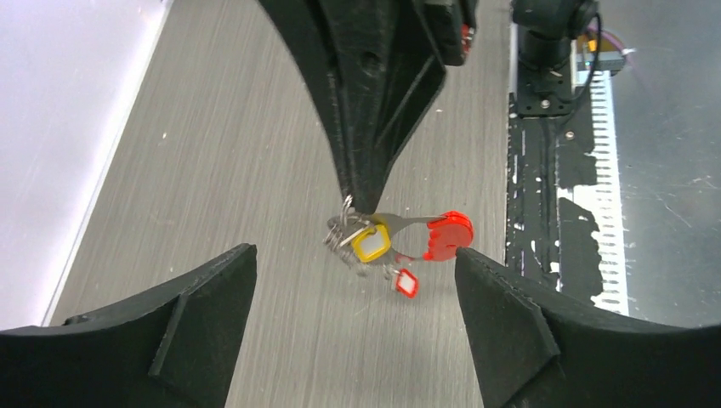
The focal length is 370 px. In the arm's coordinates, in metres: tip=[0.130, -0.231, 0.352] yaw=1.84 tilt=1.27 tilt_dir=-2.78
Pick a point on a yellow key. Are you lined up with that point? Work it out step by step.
Yellow key: at (371, 243)
Spot straight below the gripper: (433, 319)
Gap right in the image ≈ -0.008 m
Gap up in the image ≈ 0.019 m
Image right, in the arm's axes = (cos(yaw), sin(yaw)) = (cos(1.84), sin(1.84)) = (-0.266, 0.964)
Image up, in the arm's axes = (-sin(yaw), cos(yaw)) = (-0.964, -0.266)
Move = gap right · image right + gap up · image up = -0.008 · (-0.266, 0.964) + 0.019 · (-0.964, -0.266) = (-0.016, -0.013) m
Goal = tip + move = (0.130, -0.231) + (-0.016, -0.013) = (0.114, -0.244) m
Distance to move = √((-0.016)² + (-0.013)²) = 0.021 m
Lined up (within 0.02 m)? 0.021 ≥ 0.02, so no
